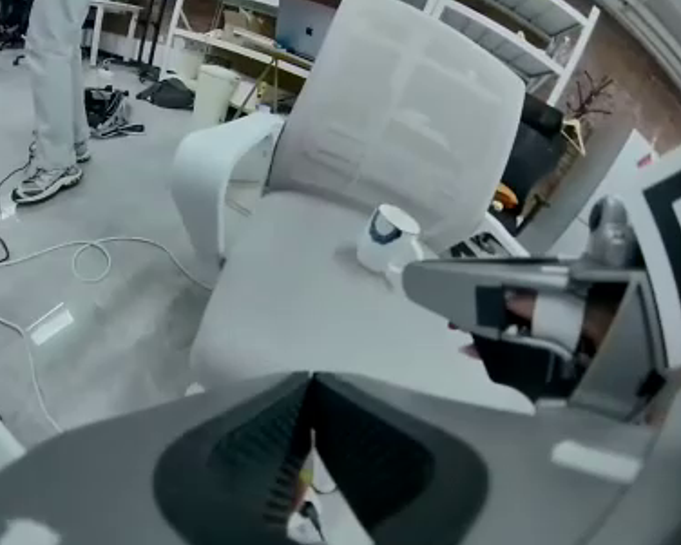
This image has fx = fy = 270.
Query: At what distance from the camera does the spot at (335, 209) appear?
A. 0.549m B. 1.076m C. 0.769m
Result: A
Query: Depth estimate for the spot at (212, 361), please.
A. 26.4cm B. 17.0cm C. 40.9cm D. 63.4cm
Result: A
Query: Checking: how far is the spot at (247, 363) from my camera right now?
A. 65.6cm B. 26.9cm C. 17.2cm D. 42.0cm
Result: B
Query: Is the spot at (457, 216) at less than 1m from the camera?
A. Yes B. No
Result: A
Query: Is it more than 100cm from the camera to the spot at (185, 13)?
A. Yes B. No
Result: A
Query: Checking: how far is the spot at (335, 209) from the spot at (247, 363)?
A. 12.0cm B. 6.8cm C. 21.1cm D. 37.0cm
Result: D
